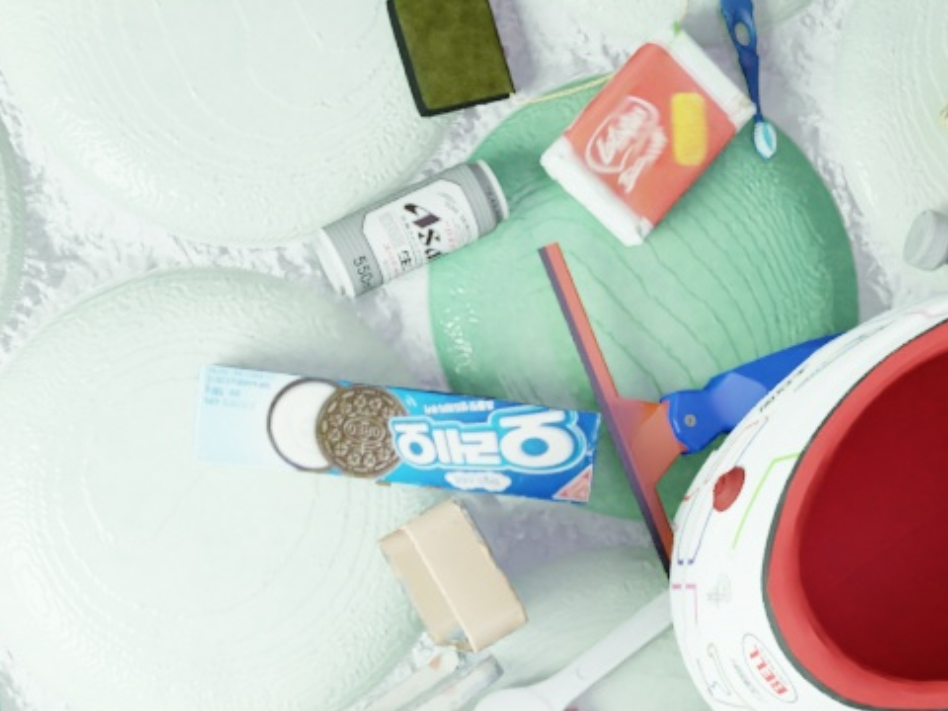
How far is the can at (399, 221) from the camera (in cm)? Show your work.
Opposite edges: (322, 272), (501, 185)
True size: about 11.4 cm
Size in the image = sqrt((501 - 322)^2 + (272 - 185)^2) = 199 px
Focal length: about 1810 px
Distance from the camera = focal length * true size / size in the image = 1810 * 11.4 / 199 = 103.7 cm
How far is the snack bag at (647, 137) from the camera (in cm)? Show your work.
Opposite edges: (716, 63), (585, 210)
True size: about 11.6 cm
Size in the image = sqrt((716 - 585)^2 + (210 - 63)^2) = 197 px
Distance from the camera = focal length * true size / size in the image = 1810 * 11.6 / 197 = 106.6 cm
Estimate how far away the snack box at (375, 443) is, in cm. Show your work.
Opposite edges: (196, 410), (597, 461)
True size: about 23.0 cm
Size in the image = sqrt((597 - 196)^2 + (461 - 410)^2) = 404 px
Distance from the camera = focal length * true size / size in the image = 1810 * 23.0 / 404 = 103.0 cm
